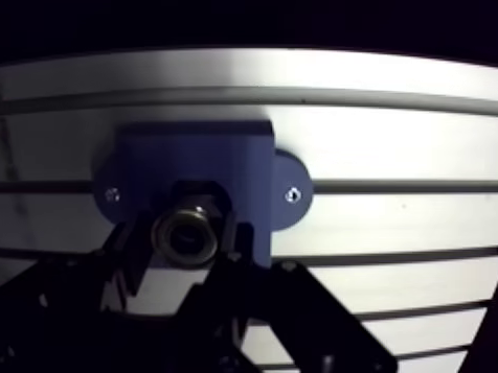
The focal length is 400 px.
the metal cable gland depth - 0.178 metres.
